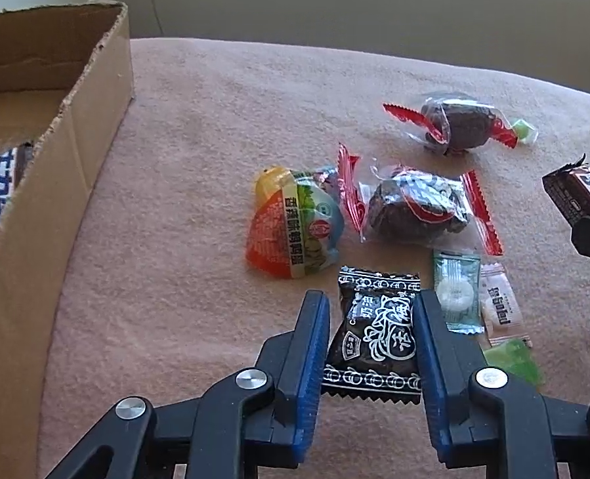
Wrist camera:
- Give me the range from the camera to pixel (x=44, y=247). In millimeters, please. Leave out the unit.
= 137
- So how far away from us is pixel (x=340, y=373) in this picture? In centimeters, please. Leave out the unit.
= 10.6
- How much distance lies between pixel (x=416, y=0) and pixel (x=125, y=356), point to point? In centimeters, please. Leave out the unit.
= 72.3
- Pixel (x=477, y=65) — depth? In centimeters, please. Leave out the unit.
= 71.9
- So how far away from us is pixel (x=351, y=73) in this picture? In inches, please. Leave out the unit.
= 11.0
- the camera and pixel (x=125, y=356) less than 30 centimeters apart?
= Yes.
